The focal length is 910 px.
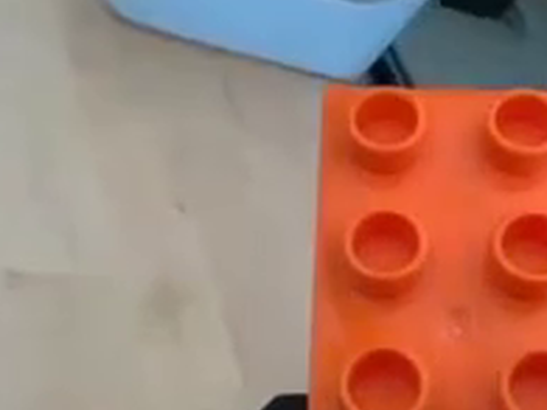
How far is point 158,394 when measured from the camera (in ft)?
1.150

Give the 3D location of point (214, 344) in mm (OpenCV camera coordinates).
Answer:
(-24, 59, 381)

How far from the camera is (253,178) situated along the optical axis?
47.1cm

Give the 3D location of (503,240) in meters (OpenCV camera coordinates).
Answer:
(0.026, 0.004, 0.099)

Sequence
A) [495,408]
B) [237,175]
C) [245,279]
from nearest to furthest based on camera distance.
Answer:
[495,408] < [245,279] < [237,175]

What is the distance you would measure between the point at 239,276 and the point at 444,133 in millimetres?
313

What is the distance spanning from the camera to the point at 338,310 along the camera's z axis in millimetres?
97

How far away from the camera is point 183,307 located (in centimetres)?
38.7

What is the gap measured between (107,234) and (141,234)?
0.016 meters

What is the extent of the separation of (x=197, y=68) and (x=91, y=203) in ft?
0.456

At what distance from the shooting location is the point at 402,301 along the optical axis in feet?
0.317

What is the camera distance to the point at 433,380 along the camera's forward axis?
0.299 feet

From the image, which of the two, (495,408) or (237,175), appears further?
(237,175)

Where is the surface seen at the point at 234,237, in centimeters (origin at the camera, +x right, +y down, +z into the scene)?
(-1.8, 1.6, 43.3)

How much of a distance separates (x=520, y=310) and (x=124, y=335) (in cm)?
28.4

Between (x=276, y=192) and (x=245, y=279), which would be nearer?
(x=245, y=279)

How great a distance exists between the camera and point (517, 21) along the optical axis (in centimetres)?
320.5

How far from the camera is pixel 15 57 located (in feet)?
1.480

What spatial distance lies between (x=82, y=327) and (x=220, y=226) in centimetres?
9.9

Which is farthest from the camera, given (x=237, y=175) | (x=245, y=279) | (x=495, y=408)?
(x=237, y=175)

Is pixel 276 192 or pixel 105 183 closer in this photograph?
pixel 105 183

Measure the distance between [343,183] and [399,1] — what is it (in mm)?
452

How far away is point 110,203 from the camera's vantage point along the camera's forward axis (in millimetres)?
411
